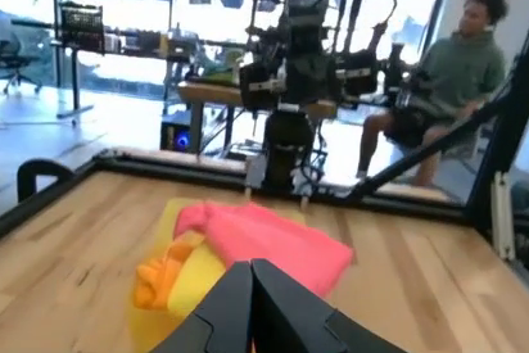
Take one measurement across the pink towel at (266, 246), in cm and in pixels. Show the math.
True size ≈ 16.3 cm
Opposite edges: (181, 212), (339, 275)
Size in pixels = √((339 - 181)² + (275 - 212)²) = 170 px
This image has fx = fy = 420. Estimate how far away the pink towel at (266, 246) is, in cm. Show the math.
Distance = focal length × true size / size in pixels = 420 × 16.3 / 170 = 40.3 cm
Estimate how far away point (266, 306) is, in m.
0.084
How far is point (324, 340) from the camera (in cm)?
6.4
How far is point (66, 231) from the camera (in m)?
0.600
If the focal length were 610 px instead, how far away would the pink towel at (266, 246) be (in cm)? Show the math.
Distance = focal length × true size / size in pixels = 610 × 16.3 / 170 = 58.5 cm
